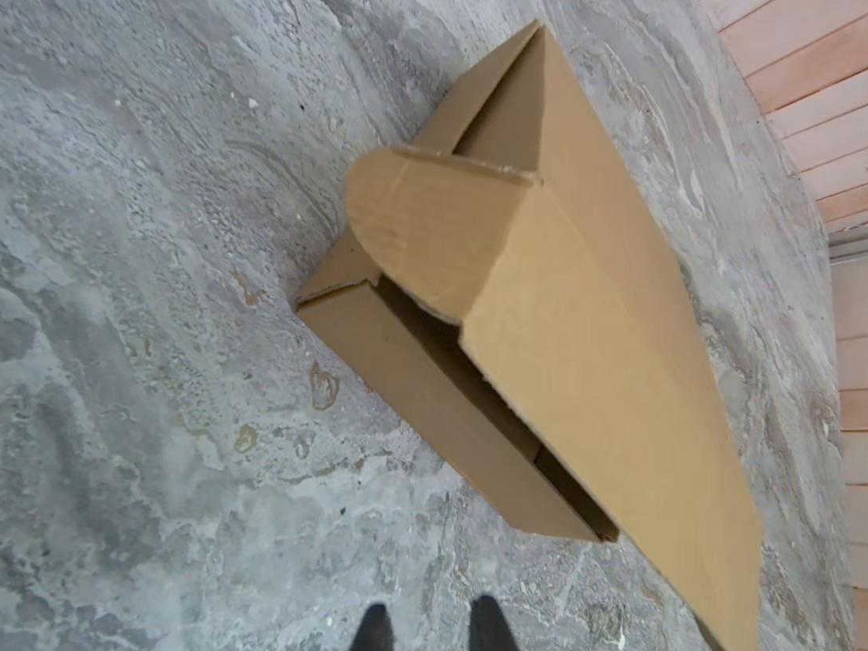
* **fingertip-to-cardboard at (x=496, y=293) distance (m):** 0.058
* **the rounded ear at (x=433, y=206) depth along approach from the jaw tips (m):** 0.054
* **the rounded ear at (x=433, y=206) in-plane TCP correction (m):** left 0.000, then up 0.056
